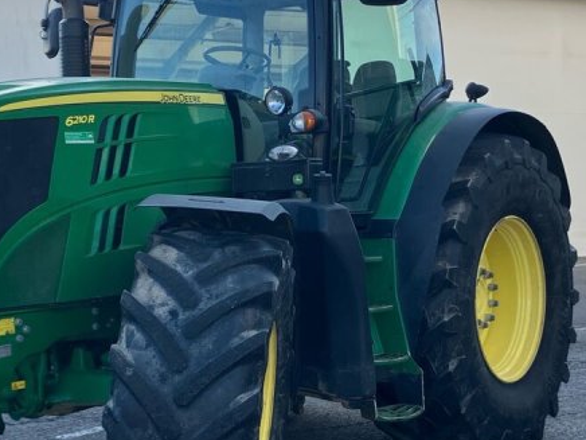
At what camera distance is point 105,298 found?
438 cm

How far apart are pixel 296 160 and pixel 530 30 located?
54.3 feet

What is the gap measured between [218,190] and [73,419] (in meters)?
2.79

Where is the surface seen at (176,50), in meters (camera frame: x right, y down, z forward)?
(-0.55, -0.80, 5.27)

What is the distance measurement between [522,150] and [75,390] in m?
2.88

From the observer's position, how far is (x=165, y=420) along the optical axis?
359 cm

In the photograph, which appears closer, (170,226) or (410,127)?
(170,226)

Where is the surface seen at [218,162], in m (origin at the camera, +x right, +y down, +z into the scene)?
(-0.32, -0.25, 4.80)

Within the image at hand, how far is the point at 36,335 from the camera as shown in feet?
13.7

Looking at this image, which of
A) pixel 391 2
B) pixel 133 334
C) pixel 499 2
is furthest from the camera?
pixel 499 2

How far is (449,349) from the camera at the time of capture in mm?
5173

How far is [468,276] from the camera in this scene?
5291 millimetres

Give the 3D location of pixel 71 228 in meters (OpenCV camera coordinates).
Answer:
(-0.85, 0.03, 4.22)

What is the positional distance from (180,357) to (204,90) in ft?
5.01

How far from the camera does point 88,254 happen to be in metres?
4.27

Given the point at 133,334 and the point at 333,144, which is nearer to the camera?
the point at 133,334

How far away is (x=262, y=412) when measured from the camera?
13.0ft

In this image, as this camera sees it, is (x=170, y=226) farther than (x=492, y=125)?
No

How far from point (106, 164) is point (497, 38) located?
1670 cm

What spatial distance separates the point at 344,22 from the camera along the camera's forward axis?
5192 millimetres

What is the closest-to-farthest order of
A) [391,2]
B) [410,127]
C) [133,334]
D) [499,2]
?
[133,334] → [391,2] → [410,127] → [499,2]

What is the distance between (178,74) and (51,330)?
1543 millimetres

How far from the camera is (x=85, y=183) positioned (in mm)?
4263
